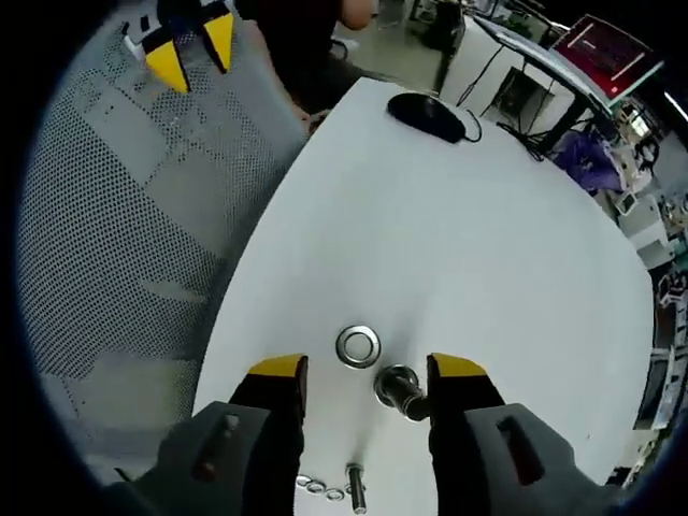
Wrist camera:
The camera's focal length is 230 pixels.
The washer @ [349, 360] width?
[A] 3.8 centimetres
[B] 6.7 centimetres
[A] 3.8 centimetres
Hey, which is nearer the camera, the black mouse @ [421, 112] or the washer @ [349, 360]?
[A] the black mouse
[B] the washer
[B] the washer
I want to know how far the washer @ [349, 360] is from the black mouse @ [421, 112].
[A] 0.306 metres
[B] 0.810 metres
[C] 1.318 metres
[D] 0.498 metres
[A] 0.306 metres
